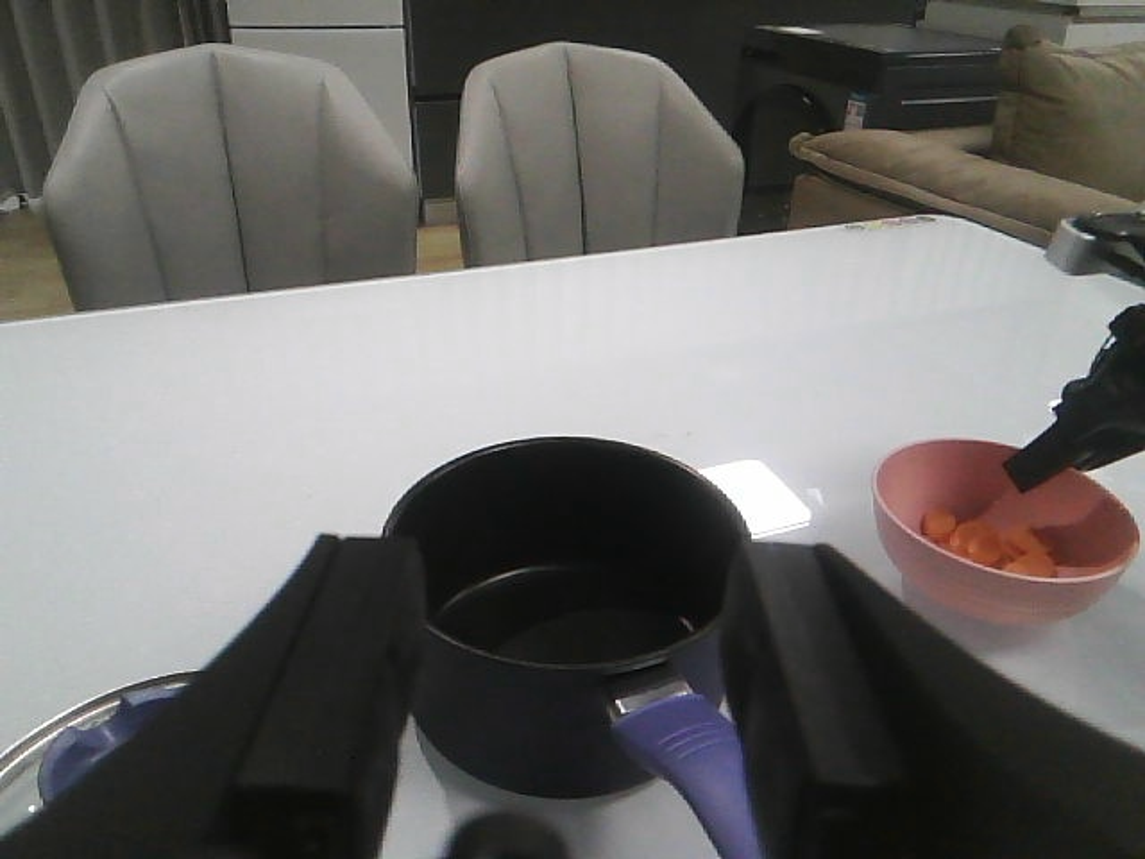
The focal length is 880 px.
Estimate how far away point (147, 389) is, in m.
0.700
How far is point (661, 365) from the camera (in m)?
0.756
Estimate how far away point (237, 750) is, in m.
0.074
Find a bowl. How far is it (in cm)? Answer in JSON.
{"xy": [956, 475], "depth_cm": 53.4}
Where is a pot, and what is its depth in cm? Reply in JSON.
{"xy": [578, 553], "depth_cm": 50.4}
